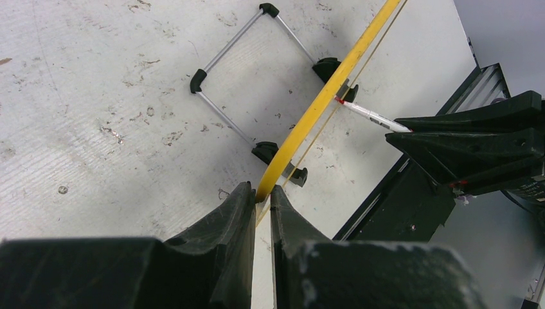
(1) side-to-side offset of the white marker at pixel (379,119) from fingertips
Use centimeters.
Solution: right by 12
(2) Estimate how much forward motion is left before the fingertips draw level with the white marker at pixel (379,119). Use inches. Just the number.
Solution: 6
